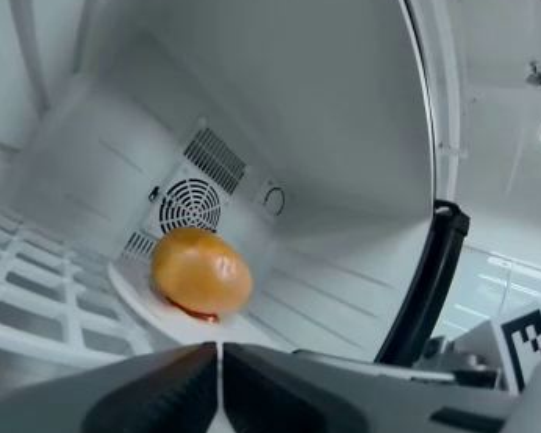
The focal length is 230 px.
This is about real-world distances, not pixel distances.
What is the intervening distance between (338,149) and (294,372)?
24.3 cm

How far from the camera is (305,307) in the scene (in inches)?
12.68

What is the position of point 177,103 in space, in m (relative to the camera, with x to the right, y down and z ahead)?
(-0.098, -0.126, 0.232)

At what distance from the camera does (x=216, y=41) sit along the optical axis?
0.615ft

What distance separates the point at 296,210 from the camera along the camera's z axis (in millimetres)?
410

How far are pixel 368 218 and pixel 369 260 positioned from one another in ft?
0.210

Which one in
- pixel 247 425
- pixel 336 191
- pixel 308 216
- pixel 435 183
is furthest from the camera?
pixel 308 216

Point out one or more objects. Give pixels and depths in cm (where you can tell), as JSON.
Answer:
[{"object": "orange bun", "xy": [202, 272], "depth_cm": 15.1}, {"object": "white plate", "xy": [133, 285]}]

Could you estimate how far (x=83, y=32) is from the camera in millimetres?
84

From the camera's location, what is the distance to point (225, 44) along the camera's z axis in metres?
0.189

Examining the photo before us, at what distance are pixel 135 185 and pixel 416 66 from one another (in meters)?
0.264

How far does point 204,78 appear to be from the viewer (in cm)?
23.8

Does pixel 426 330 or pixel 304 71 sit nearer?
pixel 304 71

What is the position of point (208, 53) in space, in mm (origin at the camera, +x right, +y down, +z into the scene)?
(-55, -163, 204)

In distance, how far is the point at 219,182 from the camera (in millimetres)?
293

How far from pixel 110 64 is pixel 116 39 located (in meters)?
0.027

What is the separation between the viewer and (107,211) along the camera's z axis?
0.649ft

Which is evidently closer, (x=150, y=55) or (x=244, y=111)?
(x=150, y=55)
